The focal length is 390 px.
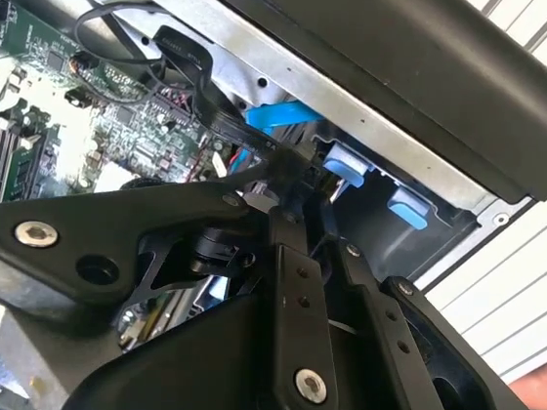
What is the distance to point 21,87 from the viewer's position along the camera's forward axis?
0.303m

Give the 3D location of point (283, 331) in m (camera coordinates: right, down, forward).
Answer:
(0.002, 0.024, 0.073)

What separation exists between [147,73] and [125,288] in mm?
253

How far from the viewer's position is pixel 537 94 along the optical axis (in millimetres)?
116

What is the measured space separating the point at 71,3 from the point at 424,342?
31.0 centimetres

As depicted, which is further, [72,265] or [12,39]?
[12,39]

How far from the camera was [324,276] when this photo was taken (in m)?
0.123

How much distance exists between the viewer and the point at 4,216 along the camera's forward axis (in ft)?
0.232

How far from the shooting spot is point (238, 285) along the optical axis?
112mm

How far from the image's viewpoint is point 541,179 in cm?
12.3

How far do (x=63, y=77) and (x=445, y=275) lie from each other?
295 millimetres

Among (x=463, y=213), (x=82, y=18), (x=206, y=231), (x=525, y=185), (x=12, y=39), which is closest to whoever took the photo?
(x=206, y=231)

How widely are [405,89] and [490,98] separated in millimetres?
26

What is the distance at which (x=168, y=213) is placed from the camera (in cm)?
9.4

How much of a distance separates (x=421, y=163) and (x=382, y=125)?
0.019 meters

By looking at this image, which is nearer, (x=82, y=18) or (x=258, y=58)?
(x=258, y=58)

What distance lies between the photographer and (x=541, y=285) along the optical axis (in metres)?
0.333

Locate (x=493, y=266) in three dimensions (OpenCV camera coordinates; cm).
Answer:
(19.5, 5.4, 33.3)

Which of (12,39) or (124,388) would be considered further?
(12,39)

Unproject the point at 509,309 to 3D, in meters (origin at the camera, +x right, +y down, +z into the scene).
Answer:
(0.222, 0.099, 0.353)

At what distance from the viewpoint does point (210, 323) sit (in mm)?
77

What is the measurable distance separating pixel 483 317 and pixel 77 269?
39.1 centimetres

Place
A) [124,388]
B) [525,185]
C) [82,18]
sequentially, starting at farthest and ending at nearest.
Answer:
1. [82,18]
2. [525,185]
3. [124,388]
